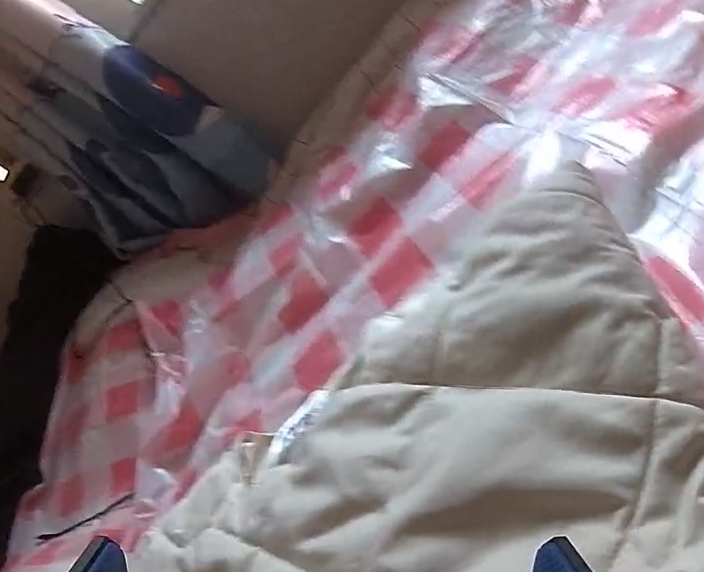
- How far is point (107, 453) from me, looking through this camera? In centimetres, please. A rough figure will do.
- About 68 centimetres
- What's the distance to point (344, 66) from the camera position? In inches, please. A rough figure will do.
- About 37 inches
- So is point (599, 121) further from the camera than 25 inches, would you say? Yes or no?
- No
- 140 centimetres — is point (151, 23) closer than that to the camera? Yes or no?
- Yes
